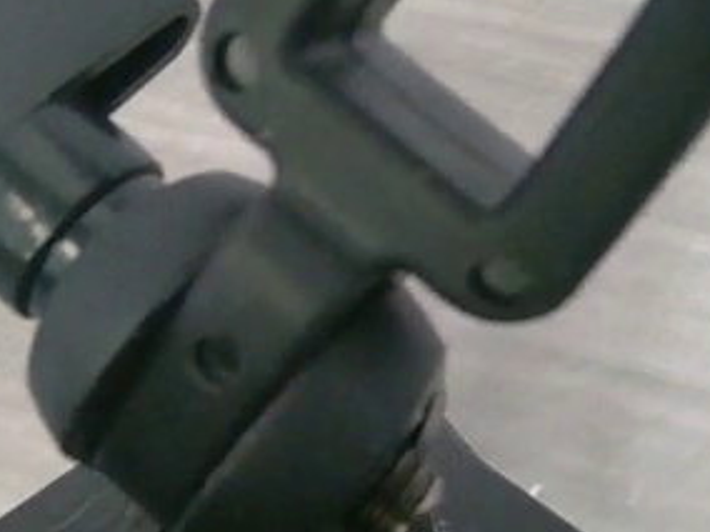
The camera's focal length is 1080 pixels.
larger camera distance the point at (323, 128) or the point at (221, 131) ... the point at (221, 131)
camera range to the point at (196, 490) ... 89 millimetres
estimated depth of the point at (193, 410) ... 85 millimetres
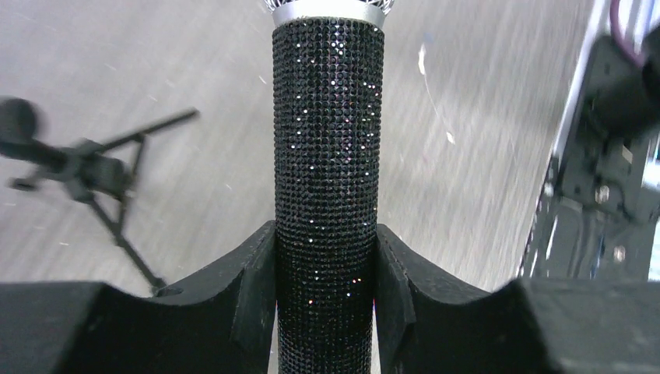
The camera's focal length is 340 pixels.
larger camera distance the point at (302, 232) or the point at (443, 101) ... the point at (443, 101)
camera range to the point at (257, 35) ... 348 millimetres
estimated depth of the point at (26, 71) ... 326 millimetres
